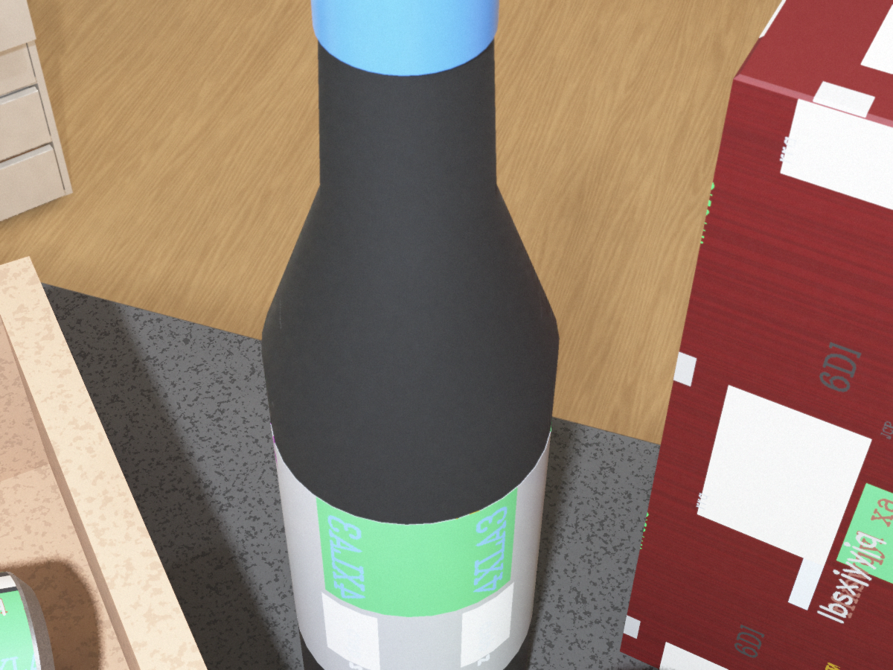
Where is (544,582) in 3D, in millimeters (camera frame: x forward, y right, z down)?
(403, 28, 72)

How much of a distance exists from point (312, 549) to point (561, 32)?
1934mm

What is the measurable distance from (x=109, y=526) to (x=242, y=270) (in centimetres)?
149.1

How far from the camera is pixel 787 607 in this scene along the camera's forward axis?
0.337 meters

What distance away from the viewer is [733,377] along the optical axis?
0.959 ft

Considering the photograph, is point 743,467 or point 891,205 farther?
point 743,467

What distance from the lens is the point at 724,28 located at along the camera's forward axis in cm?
216.4

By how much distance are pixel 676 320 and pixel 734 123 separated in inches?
59.69

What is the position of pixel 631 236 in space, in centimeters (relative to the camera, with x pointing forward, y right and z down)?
(184.8, 24.5, -13.1)

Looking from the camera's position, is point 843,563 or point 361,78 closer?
point 361,78

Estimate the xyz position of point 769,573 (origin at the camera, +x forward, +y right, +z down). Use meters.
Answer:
(0.331, 0.077, 0.057)

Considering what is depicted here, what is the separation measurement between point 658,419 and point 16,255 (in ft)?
2.790

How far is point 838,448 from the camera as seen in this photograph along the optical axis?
0.292 meters

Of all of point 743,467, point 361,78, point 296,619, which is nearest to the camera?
point 361,78

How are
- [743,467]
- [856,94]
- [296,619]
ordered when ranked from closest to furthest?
[856,94], [743,467], [296,619]

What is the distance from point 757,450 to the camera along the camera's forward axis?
0.304 meters

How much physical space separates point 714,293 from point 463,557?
2.95 inches

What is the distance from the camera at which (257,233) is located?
6.056 ft

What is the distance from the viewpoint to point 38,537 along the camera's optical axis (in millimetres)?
409

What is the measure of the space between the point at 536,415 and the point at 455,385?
0.98 inches

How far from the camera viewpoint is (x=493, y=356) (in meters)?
0.257

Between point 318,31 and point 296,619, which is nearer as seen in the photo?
point 318,31

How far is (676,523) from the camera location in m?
0.336
